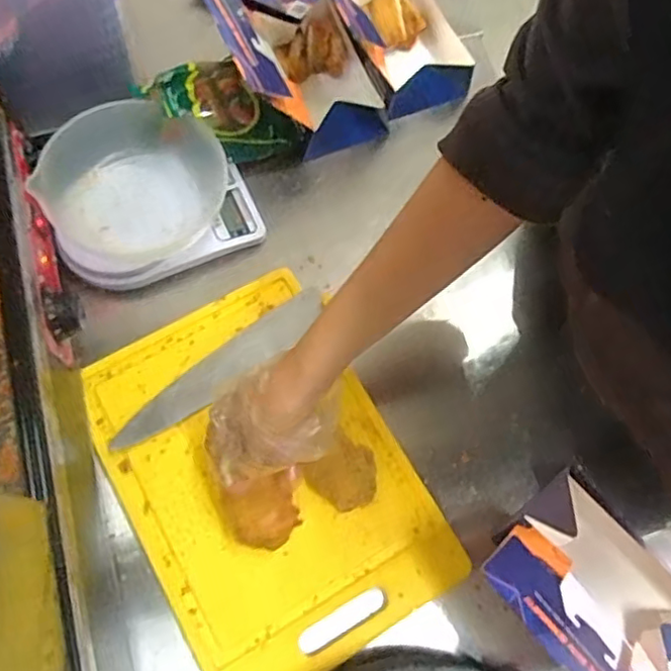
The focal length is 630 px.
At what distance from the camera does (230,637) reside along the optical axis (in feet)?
1.746

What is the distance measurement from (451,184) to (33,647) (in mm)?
499

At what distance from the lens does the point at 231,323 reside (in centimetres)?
62.0

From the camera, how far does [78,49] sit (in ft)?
2.007

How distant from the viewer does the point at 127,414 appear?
1.923 feet

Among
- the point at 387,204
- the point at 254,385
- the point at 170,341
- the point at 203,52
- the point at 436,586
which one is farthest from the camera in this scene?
the point at 203,52

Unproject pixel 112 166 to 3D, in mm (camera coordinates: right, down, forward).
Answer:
(-228, -173, 641)

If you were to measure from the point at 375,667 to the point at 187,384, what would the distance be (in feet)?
0.973

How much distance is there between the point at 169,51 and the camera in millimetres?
783

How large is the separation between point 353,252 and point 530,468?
286 millimetres

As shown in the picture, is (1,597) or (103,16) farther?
(103,16)

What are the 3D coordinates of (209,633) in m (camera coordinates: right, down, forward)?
(-0.107, 0.254, 0.534)

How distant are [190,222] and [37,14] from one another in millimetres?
221

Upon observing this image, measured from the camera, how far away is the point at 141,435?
1.910 ft

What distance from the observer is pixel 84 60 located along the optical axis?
0.628 metres

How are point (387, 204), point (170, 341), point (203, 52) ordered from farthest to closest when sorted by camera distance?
point (203, 52) → point (387, 204) → point (170, 341)

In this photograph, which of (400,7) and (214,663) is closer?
(214,663)

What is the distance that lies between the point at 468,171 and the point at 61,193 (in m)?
0.403

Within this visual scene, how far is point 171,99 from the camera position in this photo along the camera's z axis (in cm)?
60.8

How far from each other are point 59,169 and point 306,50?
0.317 metres

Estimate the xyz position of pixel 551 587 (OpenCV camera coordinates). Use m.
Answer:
(0.163, 0.190, 0.472)

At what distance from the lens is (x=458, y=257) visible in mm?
447

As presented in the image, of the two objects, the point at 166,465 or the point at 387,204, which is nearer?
the point at 166,465
